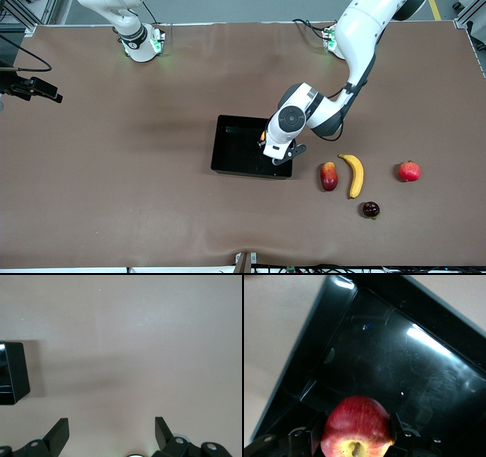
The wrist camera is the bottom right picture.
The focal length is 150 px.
estimated 3D distance, the surface at (x=365, y=369) to the apple seen at (x=356, y=428) = 12.7cm.
the apple seen at (x=356, y=428) depth (from camera) = 12.6cm.
d_depth(the surface at (x=365, y=369), the surface at (x=300, y=450)) = 15.5cm.
the surface at (x=392, y=392) farther than the surface at (x=263, y=444) by = 15.7cm.
measured depth of the surface at (x=341, y=335) = 22.7cm.
the surface at (x=300, y=450) to the surface at (x=264, y=394) straight line = 23.3cm.
depth of the surface at (x=430, y=378) = 24.3cm.
